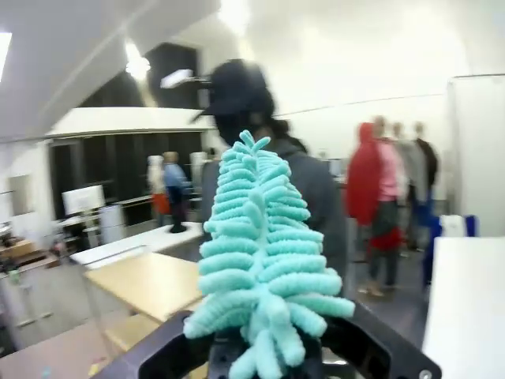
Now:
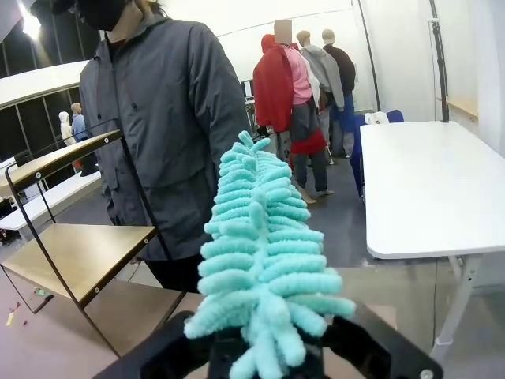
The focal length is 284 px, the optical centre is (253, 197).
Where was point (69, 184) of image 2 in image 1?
[153, 236]
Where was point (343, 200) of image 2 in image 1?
[409, 296]
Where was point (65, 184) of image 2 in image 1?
[148, 235]
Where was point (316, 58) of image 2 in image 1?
[404, 151]
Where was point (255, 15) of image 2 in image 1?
[348, 92]
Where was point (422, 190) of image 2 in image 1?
[479, 326]
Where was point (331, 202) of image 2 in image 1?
[397, 297]
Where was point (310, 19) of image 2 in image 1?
[400, 102]
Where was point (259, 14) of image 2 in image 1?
[353, 91]
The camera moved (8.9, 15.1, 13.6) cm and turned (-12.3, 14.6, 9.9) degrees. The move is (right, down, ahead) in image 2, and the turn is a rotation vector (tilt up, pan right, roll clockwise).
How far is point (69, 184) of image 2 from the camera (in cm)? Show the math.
In image 1: (153, 236)
Lens distortion: too large to triangulate
Depth ≈ 191.8 cm
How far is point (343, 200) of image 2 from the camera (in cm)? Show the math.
In image 1: (409, 296)
Lens distortion: too large to triangulate
Depth ≈ 234.3 cm
